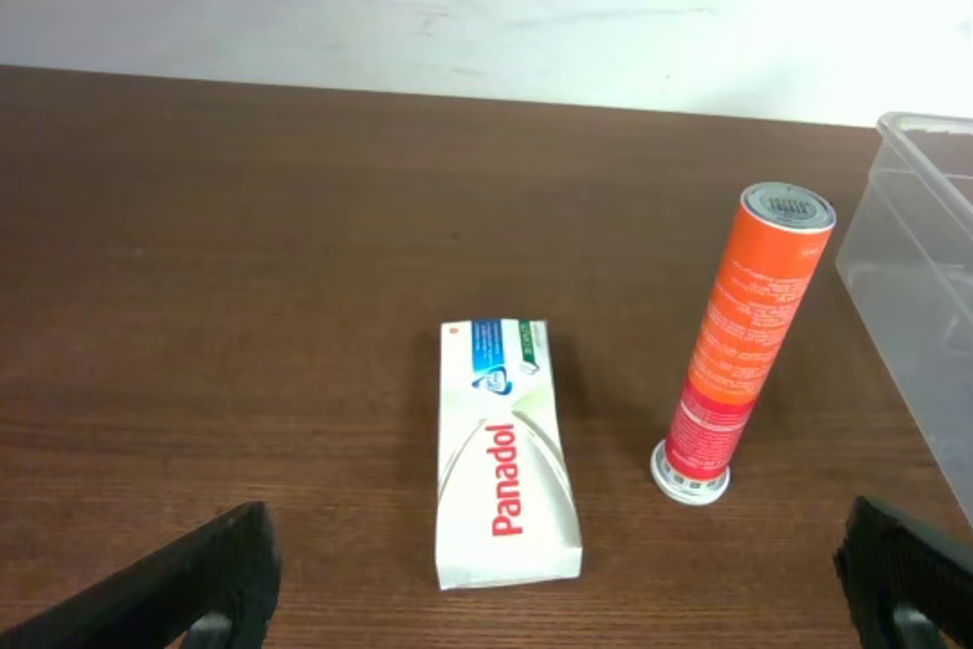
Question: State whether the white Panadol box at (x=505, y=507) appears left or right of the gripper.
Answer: left

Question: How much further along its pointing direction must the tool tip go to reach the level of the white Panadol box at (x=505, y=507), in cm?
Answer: 9.0 cm

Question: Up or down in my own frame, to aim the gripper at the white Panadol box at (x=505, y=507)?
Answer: down

